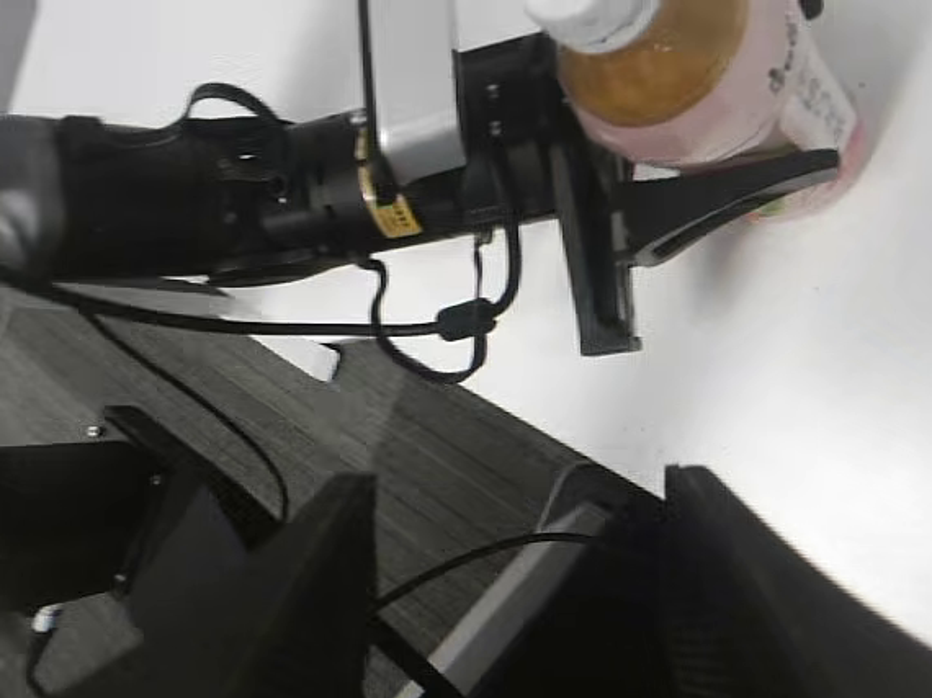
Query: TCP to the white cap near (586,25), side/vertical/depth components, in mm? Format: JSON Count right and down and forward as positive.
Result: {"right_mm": 17, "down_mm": -68, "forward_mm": 91}
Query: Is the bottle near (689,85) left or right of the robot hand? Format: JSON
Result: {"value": "right"}
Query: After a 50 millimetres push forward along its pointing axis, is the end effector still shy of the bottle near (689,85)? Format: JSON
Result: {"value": true}
